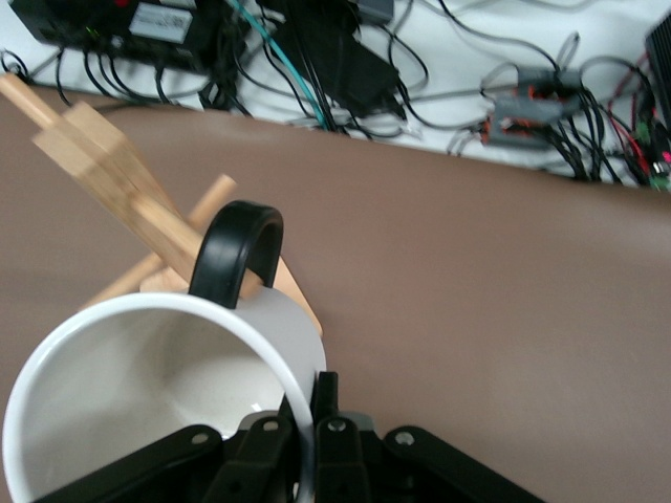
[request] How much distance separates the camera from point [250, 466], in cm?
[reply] Roughly 9.2 cm from the viewpoint.
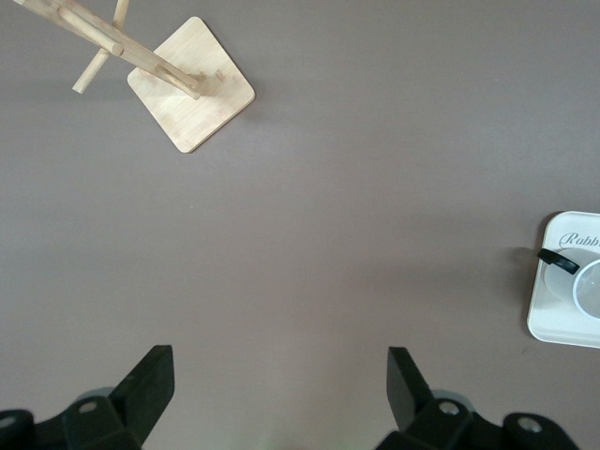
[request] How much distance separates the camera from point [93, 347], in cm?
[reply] Roughly 69.6 cm from the viewpoint.
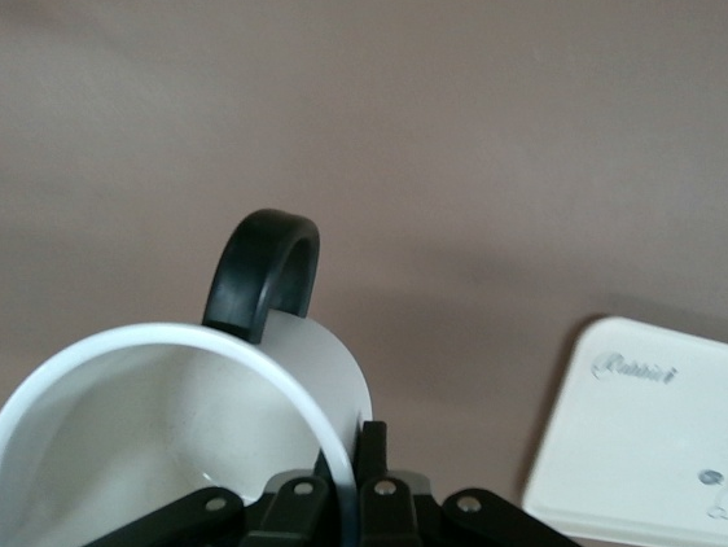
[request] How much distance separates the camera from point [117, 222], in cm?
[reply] Roughly 39.2 cm from the viewpoint.
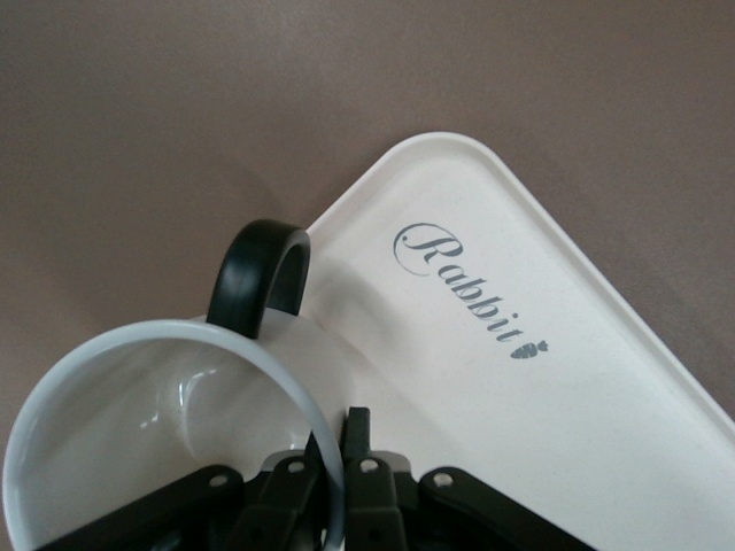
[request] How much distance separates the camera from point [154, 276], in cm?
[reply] Roughly 23.0 cm from the viewpoint.
